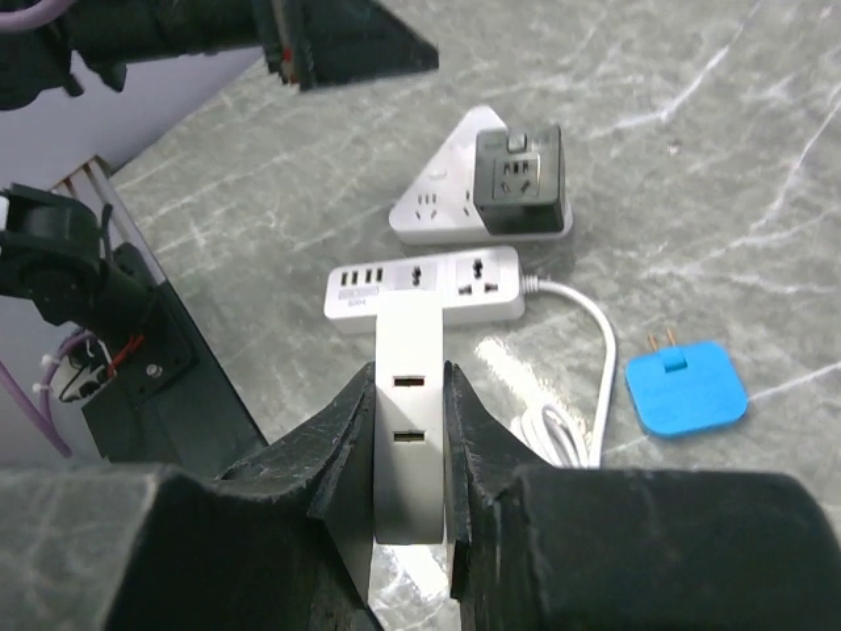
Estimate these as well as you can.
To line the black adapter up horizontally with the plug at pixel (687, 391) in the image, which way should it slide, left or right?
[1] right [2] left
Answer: 1
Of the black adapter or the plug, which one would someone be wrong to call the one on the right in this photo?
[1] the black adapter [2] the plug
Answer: 1
